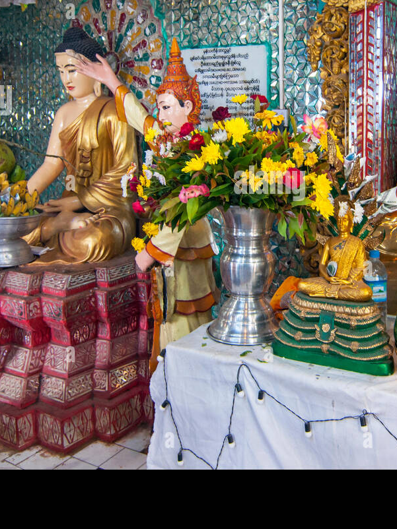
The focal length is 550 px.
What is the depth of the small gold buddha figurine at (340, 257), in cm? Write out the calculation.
Edges: (342, 201), (342, 300)
True span ≈ 36.8 cm
Span in the image = 300 − 201 = 99 px
Distance = focal length × true span / span in the image = 550 × 36.8 / 99 = 204.4 cm
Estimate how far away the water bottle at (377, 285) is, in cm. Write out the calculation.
Edges: (371, 249), (385, 323)
True span ≈ 30.6 cm
Span in the image = √((385 − 371)² + (323 − 249)²) = 75 px
Distance = focal length × true span / span in the image = 550 × 30.6 / 75 = 224.4 cm
